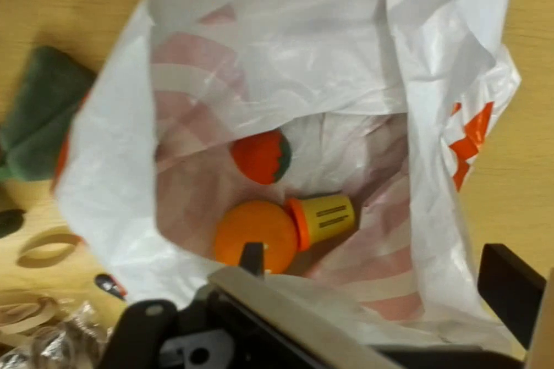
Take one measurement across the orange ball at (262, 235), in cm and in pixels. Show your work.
Real size ≈ 7.5 cm
Edges: (217, 228), (296, 241)
Apparent size = sqrt((296 - 217)^2 + (241 - 228)^2) = 80 px
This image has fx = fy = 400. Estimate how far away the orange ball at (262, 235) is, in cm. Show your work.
Depth = focal length * real size / apparent size = 400 * 7.5 / 80 = 37.5 cm
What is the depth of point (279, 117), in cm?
32.2
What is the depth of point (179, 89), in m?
0.294
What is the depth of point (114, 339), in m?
0.092
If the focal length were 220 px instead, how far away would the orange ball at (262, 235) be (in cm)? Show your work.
Depth = focal length * real size / apparent size = 220 * 7.5 / 80 = 20.6 cm
